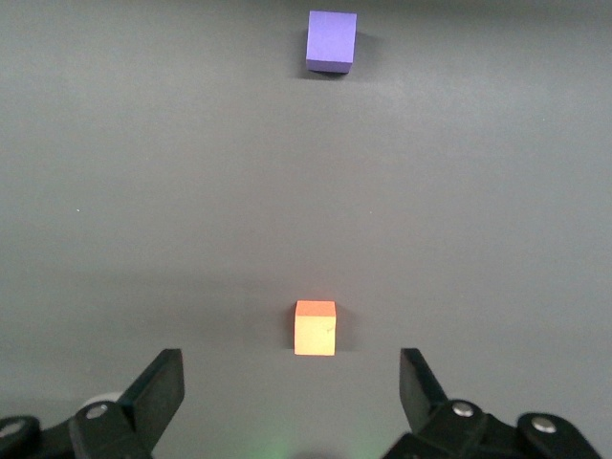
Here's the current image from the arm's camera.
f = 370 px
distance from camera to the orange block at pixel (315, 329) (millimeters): 545
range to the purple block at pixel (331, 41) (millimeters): 477
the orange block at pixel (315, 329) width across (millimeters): 62
